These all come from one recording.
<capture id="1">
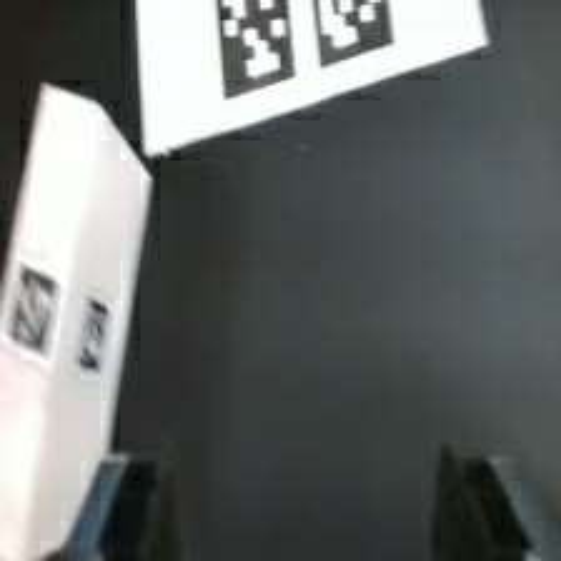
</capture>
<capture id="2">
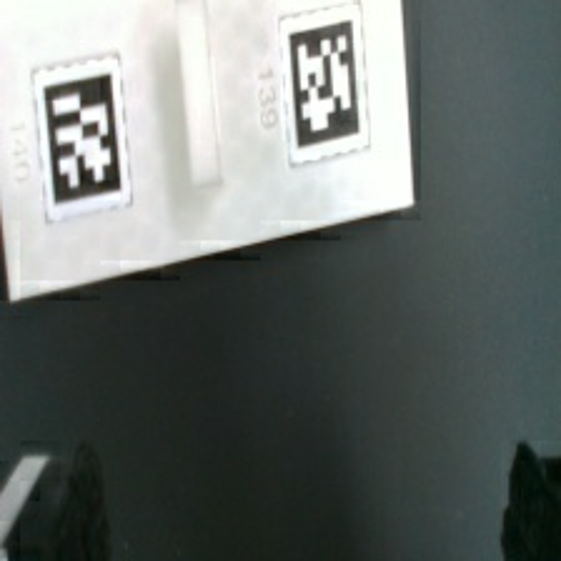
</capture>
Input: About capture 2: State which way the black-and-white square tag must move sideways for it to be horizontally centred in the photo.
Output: right
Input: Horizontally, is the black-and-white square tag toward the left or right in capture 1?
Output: left
